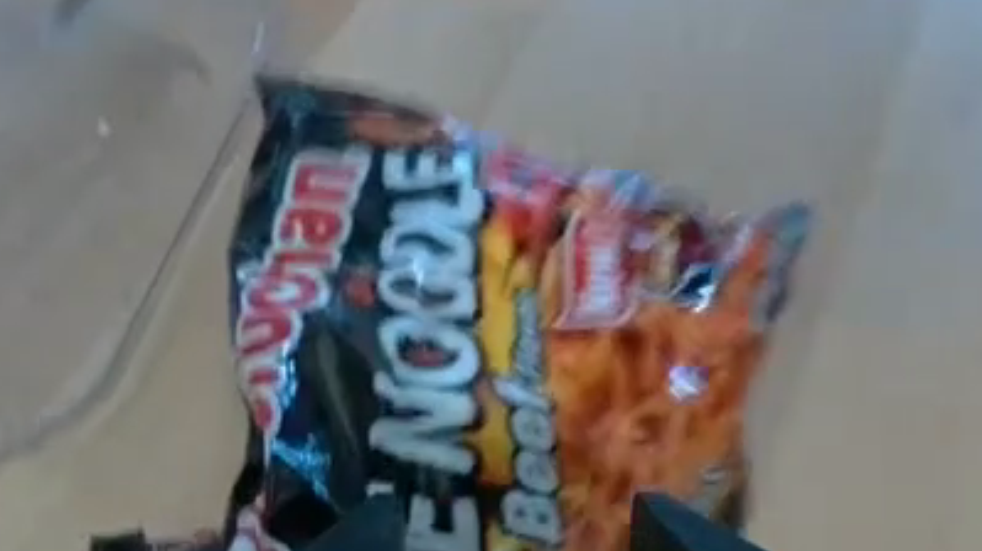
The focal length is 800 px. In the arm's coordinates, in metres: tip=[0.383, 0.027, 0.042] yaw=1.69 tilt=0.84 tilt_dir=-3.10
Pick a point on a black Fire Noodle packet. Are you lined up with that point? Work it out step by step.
Black Fire Noodle packet: pixel (483, 426)
Where the gripper would land if it went straight down: (504, 542)
Gap right in the picture ≈ -0.003 m
Gap up in the picture ≈ 0.017 m
Picture right, in the arm's axes = (cos(yaw), sin(yaw)) = (cos(1.69), sin(1.69)) = (-0.119, 0.993)
Picture up, in the arm's axes = (-sin(yaw), cos(yaw)) = (-0.993, -0.119)
Move = gap right · picture right + gap up · picture up = -0.003 · (-0.119, 0.993) + 0.017 · (-0.993, -0.119) = (-0.017, -0.005) m
New position = tip + move = (0.383, 0.027) + (-0.017, -0.005) = (0.366, 0.022) m
Length of the move = √((-0.017)² + (-0.005)²) = 0.018 m
Lined up (within 0.02 m)? 0.018 < 0.02, so yes
